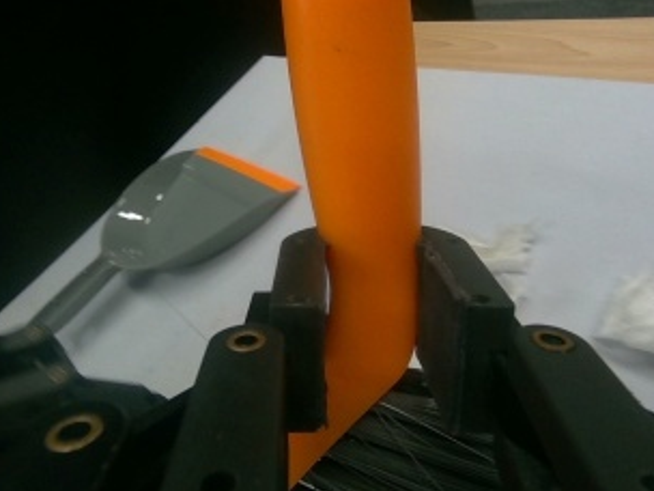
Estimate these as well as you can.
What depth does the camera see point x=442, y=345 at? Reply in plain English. Point x=442, y=345 appears at a camera distance of 0.083 meters.
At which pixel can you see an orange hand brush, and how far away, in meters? x=356, y=145, 0.085 meters
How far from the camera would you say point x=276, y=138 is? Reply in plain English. The camera is separated from point x=276, y=138 by 0.456 meters.
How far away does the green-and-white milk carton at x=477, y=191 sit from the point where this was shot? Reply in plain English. I don't see the green-and-white milk carton anywhere in the frame.
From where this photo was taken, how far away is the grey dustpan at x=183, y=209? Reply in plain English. In this image, the depth of the grey dustpan at x=183, y=209 is roughly 0.455 meters.
